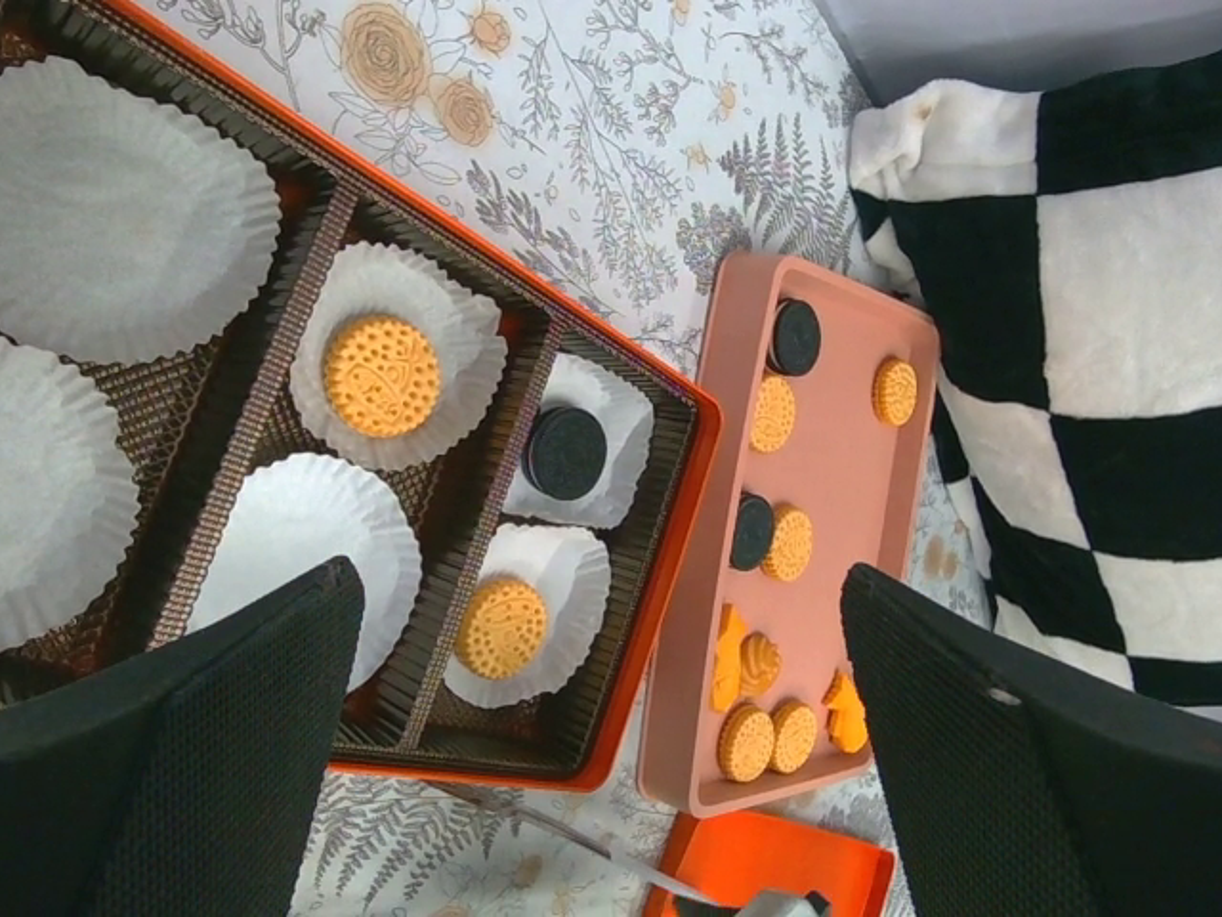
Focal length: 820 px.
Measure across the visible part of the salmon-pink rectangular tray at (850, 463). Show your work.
Actual size ~ 33.3 cm
Opposite edges: (749, 805), (834, 274)
Size in pixels = sqrt((834 - 749)**2 + (805 - 274)**2) = 538 px
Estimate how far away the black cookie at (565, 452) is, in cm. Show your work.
Actual size ~ 4.4 cm
Opposite edges: (554, 496), (577, 410)
Size in pixels = sqrt((577 - 554)**2 + (496 - 410)**2) = 89 px
Distance = focal length * actual size / size in pixels = 820 * 4.4 / 89 = 40.5 cm
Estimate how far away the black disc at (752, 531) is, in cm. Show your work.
Actual size ~ 4.5 cm
Opposite edges: (747, 571), (758, 497)
Size in pixels = sqrt((758 - 747)**2 + (571 - 497)**2) = 75 px
Distance = focal length * actual size / size in pixels = 820 * 4.5 / 75 = 49.2 cm
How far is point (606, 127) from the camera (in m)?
0.41
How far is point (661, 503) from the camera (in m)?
0.41
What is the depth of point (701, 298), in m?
0.48
